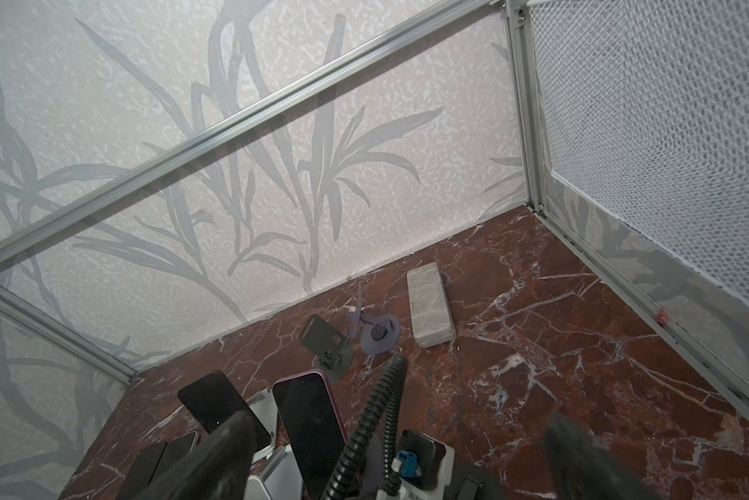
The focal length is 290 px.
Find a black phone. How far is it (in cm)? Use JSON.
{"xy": [212, 400], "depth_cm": 43.1}
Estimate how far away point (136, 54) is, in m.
0.476
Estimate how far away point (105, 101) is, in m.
0.504
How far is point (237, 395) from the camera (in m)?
0.437
